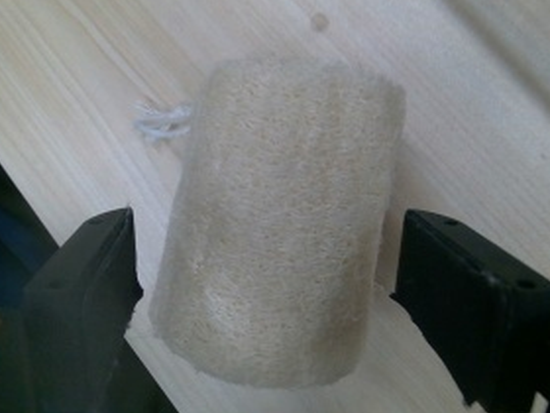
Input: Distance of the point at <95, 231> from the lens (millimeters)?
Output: 85
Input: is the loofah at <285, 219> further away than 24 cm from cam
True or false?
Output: false
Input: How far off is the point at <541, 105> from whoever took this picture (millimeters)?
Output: 136
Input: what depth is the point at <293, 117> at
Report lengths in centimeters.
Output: 10.2
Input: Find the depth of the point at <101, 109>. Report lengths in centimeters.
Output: 18.0
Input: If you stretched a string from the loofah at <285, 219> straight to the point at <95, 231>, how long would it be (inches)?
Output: 1.7
